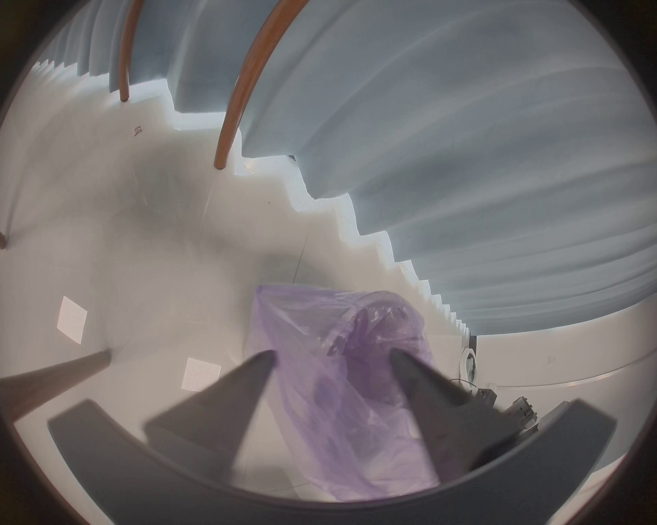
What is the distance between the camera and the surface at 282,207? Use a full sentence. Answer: From where the picture was taken, the surface at 282,207 is about 16.3 inches away.
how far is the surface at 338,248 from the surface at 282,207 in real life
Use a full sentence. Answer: The actual distance between the surface at 282,207 and the surface at 338,248 is close to 7.8 inches.
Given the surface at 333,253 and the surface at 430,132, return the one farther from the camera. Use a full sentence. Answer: In this photo, of the surface at 333,253 and the surface at 430,132, the more distant one is the surface at 333,253.
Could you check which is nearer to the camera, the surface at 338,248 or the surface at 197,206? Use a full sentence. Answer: Of the surface at 338,248 and the surface at 197,206, the lower depth value goes to the surface at 197,206.
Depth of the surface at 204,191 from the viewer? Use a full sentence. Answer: The picture puts the surface at 204,191 at a depth of 11.8 inches.
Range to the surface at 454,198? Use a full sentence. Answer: The camera is separated from the surface at 454,198 by 12.9 inches.
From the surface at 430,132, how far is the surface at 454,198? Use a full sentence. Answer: The segment joining the surface at 430,132 and the surface at 454,198 has a length of 5.9 inches.
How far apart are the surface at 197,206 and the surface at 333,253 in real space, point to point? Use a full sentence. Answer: The distance of the surface at 197,206 from the surface at 333,253 is about 13.8 inches.
